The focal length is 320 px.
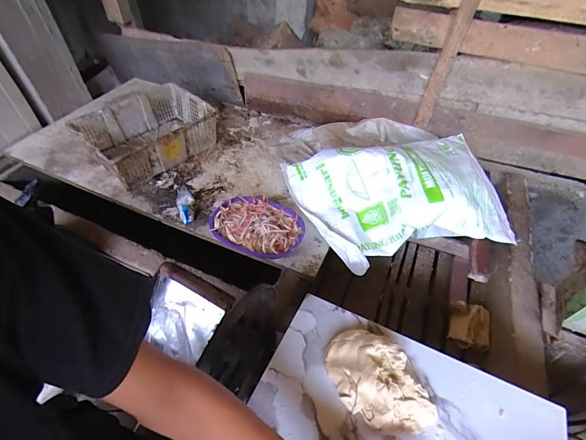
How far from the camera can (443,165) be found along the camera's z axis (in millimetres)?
1046

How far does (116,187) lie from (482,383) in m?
1.204

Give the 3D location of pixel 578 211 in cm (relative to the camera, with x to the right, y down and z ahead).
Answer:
(119.9, -3.4, 134.7)

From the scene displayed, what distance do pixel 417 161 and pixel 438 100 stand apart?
0.434 meters

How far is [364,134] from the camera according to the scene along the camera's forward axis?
1.393 metres

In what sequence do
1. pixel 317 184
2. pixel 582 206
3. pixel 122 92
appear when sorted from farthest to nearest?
1. pixel 122 92
2. pixel 582 206
3. pixel 317 184

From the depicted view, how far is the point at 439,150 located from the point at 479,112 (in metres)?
0.343

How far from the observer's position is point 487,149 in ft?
4.518

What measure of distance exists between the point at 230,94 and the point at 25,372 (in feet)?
4.892

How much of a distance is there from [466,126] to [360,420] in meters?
1.249

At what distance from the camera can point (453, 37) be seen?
3.790 feet

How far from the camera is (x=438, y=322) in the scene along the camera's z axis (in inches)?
41.66

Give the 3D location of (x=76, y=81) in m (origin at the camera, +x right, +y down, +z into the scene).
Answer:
(-0.942, -0.602, 1.397)

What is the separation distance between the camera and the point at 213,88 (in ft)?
5.009

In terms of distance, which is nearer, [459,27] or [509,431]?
[509,431]

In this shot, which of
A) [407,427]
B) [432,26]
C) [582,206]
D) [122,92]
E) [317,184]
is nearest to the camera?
[407,427]

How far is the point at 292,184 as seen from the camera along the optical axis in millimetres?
1058

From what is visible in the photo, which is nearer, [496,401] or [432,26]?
[496,401]

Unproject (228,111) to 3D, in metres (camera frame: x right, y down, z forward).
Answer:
(-0.316, -0.529, 1.565)

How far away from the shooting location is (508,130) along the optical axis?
1.311m

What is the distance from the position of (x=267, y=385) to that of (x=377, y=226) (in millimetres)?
600

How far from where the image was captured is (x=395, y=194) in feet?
3.150
